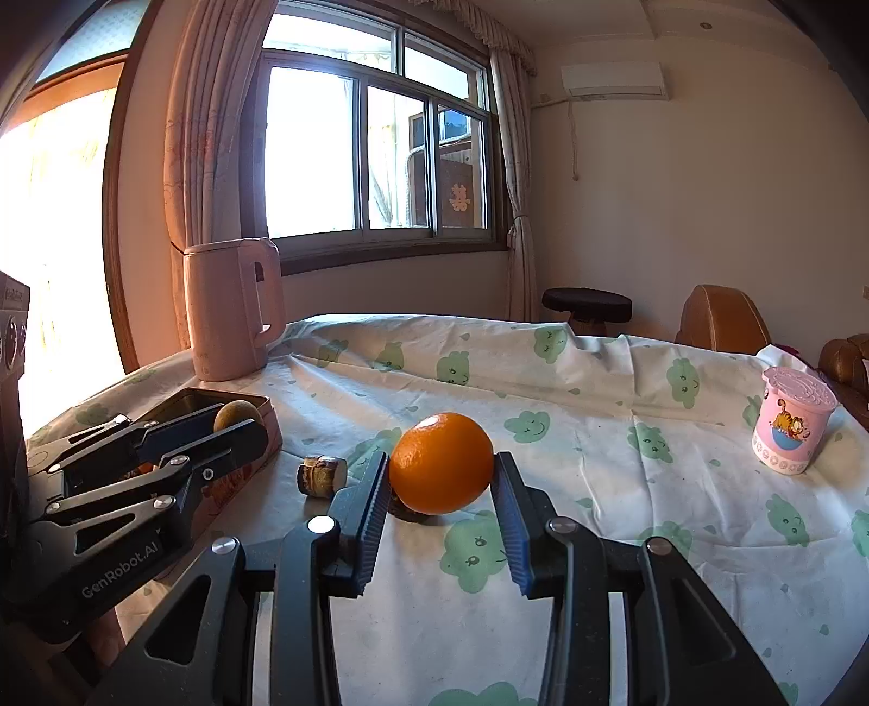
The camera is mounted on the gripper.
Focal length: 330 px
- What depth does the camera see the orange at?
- The depth is 4.2 inches.
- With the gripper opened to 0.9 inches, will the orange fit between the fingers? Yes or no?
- no
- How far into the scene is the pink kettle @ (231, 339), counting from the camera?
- The camera is 17.3 inches from the pink kettle @ (231, 339).
